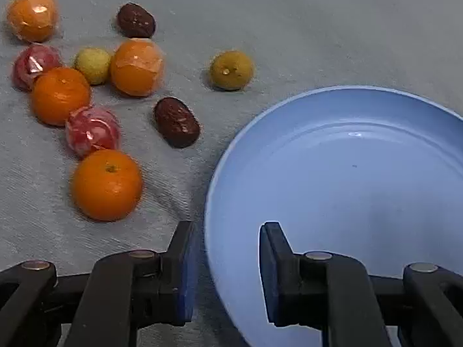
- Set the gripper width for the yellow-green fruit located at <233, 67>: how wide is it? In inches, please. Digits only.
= 1.1
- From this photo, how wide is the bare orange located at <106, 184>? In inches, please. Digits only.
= 1.5
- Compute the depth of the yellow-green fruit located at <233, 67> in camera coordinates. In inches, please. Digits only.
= 12.5
